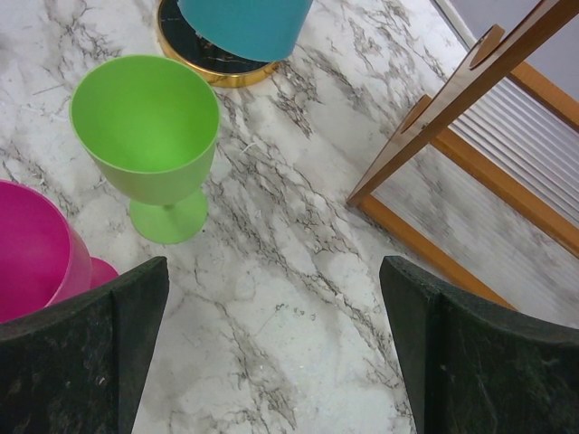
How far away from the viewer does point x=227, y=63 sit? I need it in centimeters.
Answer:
41.1 centimetres
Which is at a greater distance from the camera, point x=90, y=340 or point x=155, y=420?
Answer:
point x=155, y=420
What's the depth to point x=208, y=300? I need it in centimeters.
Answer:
34.2 centimetres
